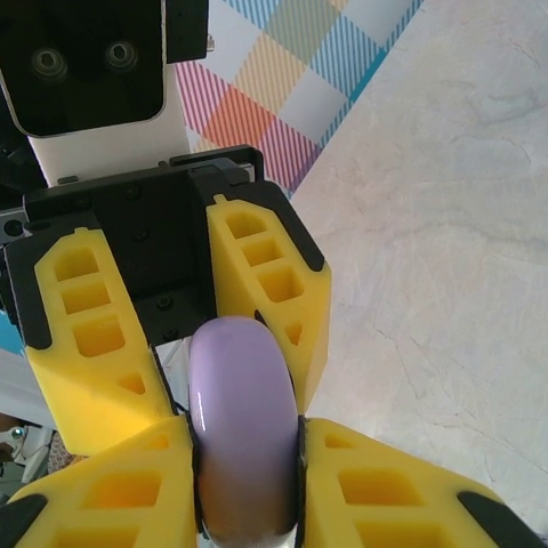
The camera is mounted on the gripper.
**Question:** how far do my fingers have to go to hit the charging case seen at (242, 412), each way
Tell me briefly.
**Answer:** Shift 0.1 centimetres left, 1.7 centimetres up and 0.9 centimetres back.

